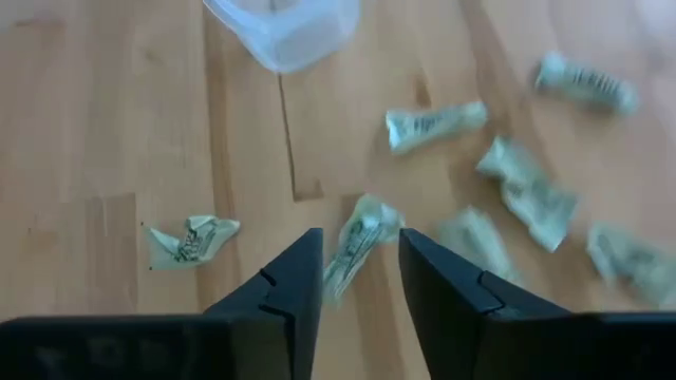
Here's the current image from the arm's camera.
**Is the claim 'the stray wrapper at column 176, row 253 is not on the right side of the photo' correct?**
yes

**If a zoomed-in crop is centered on the stray wrapper at column 176, row 253 and I want it on the flatter printed wrapper at column 630, row 259 instead, which way do I slide the crop, right or left?**
right

**To slide the flatter printed wrapper at column 630, row 259 to the horizontal centre of the photo, which way should it move, left or right?**
left

